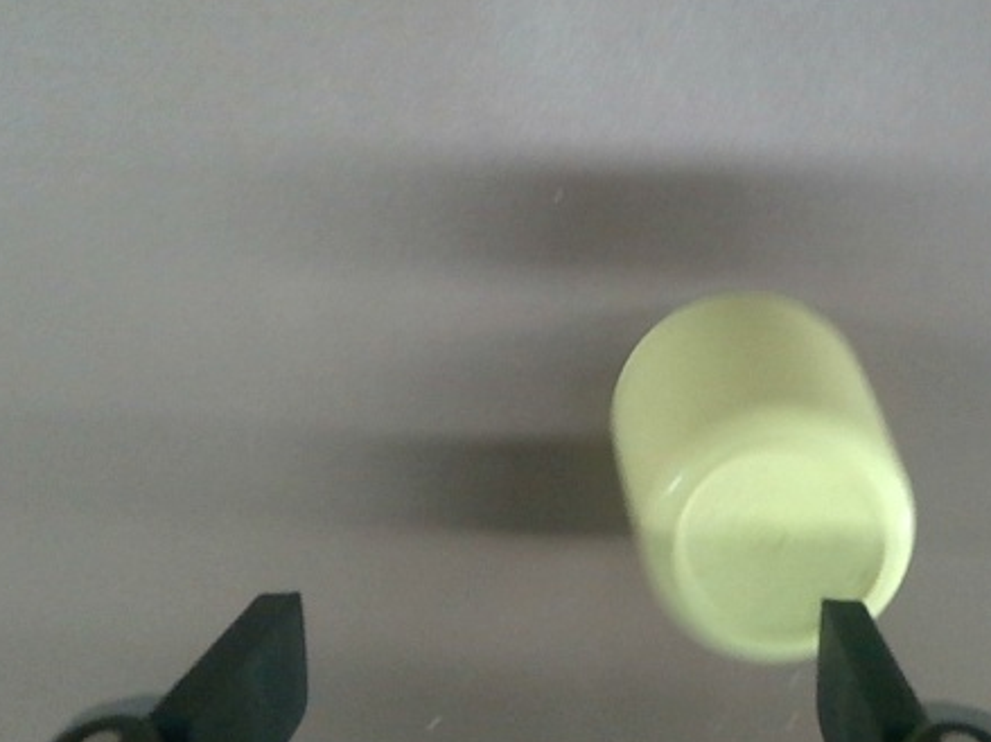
[request] I'm trying to aim at the yellow cup — tell me the sideways and up/down shift.
[1] 0.039 m to the left; 0.022 m up [2] 0.039 m to the left; 0.022 m down [3] 0.039 m to the right; 0.022 m up [4] 0.039 m to the right; 0.022 m down
[reply] [3] 0.039 m to the right; 0.022 m up
[request] How far does the TCP still need to travel forward to reach the level of the yellow cup?
[1] 0.025 m [2] 0.014 m
[reply] [2] 0.014 m
